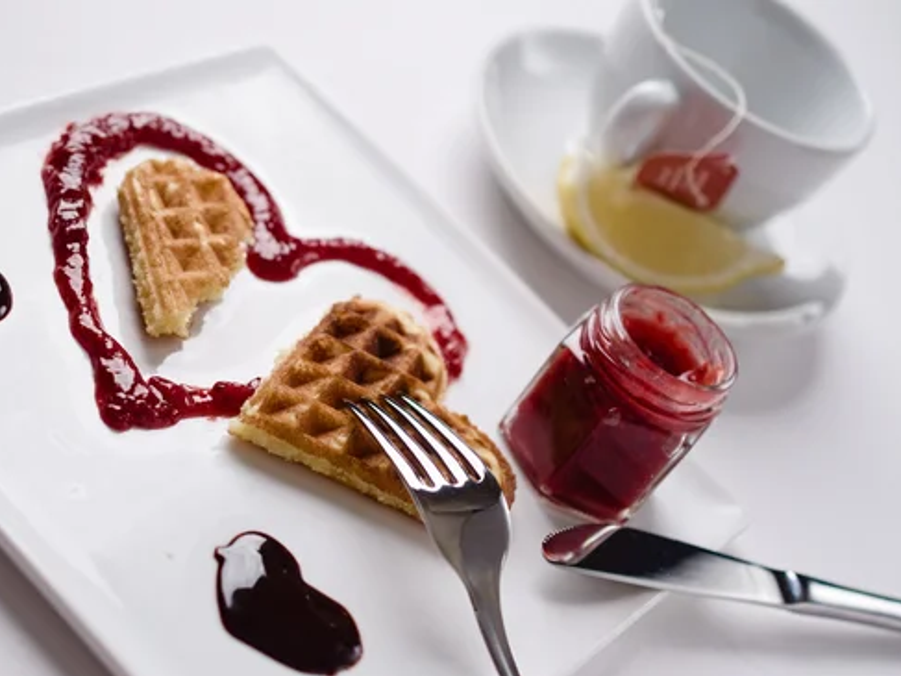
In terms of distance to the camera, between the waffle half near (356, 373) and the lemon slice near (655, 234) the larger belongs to the lemon slice.
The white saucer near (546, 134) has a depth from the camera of 565 millimetres.
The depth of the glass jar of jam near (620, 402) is 427 millimetres.
